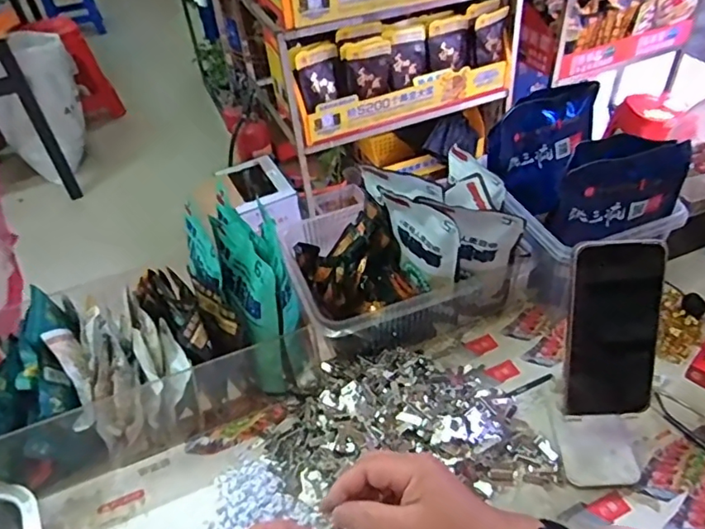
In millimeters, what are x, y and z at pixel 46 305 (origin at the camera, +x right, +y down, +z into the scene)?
(-298, 40, 550)

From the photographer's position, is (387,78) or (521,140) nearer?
(521,140)

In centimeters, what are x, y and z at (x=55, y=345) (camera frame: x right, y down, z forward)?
(-26.1, 7.2, 49.6)

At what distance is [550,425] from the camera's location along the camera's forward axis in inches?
20.14

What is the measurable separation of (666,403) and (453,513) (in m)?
0.257

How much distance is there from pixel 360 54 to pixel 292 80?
226 mm

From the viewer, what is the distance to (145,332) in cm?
53.5

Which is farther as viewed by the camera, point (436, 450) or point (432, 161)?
point (432, 161)

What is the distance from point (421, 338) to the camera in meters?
0.601

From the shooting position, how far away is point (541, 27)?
192.7cm

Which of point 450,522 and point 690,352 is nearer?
point 450,522

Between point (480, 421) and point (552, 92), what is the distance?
363 millimetres

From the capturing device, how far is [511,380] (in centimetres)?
56.0

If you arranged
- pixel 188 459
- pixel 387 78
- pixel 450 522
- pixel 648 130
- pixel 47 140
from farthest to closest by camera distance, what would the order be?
pixel 47 140 → pixel 648 130 → pixel 387 78 → pixel 188 459 → pixel 450 522

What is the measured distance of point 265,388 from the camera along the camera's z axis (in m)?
0.564

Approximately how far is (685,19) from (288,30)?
56.26 inches

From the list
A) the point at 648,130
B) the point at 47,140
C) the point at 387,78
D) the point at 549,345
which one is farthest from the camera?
the point at 47,140

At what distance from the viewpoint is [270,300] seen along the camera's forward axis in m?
0.478

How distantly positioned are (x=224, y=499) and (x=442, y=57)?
65.62 inches

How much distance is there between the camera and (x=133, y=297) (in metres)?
0.554

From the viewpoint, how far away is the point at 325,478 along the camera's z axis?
49.2cm

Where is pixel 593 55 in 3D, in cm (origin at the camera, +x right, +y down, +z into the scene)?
(86.0, -74.3, 191.0)

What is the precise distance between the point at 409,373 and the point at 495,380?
9.3 centimetres
